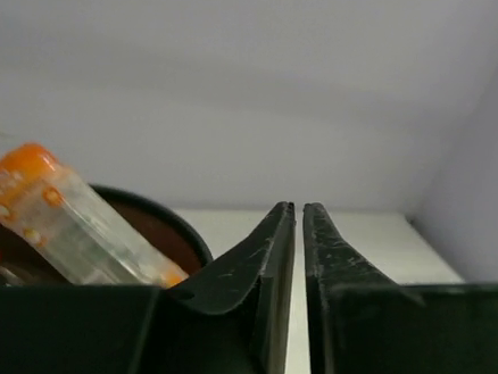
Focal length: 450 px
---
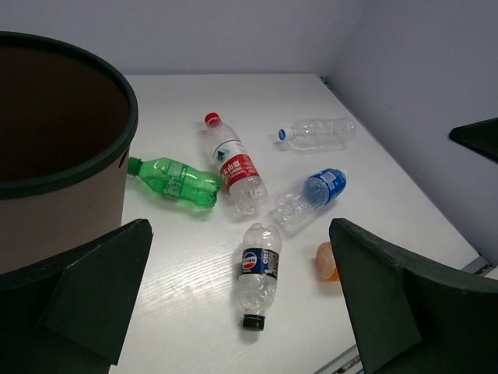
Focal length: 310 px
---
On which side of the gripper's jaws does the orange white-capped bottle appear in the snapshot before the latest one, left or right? Left
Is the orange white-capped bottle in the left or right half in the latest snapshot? Right
